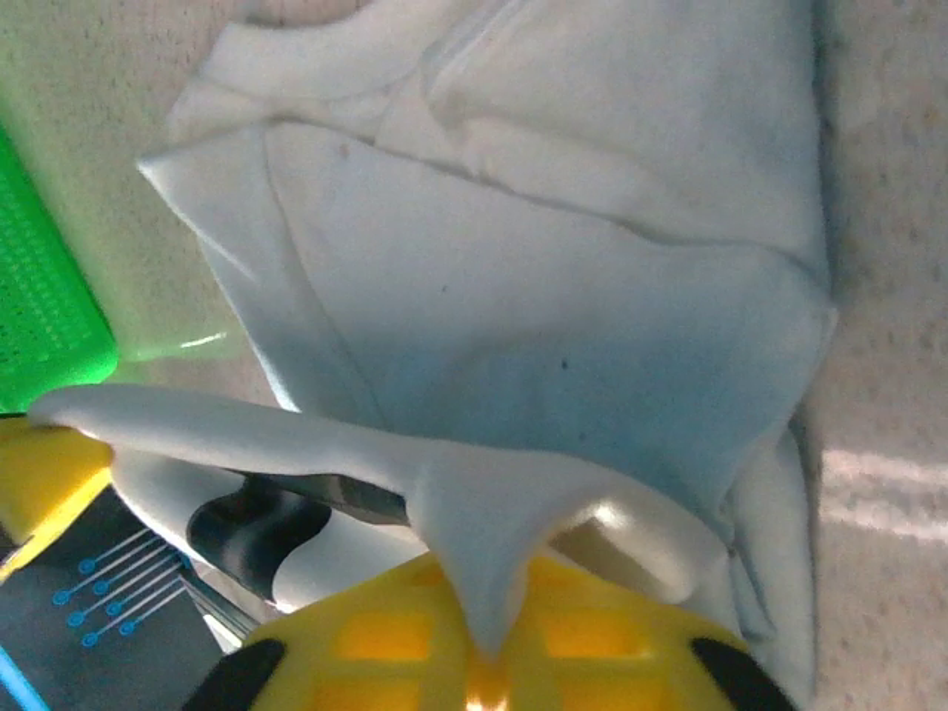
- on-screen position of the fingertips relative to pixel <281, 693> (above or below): above
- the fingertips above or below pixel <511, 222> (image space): below
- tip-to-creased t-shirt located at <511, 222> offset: 0.3 in to the right, 1.3 in up and 3.9 in forward
